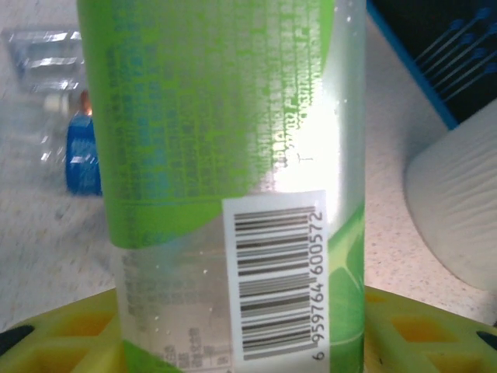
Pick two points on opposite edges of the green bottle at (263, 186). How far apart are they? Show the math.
True size ≈ 4.9 cm
Opposite edges: (102, 186), (363, 186)
Size in pixels = 363 - 102 = 261 px
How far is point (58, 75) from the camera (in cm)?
25.2
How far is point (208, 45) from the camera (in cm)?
4.9
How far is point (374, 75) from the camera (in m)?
0.54
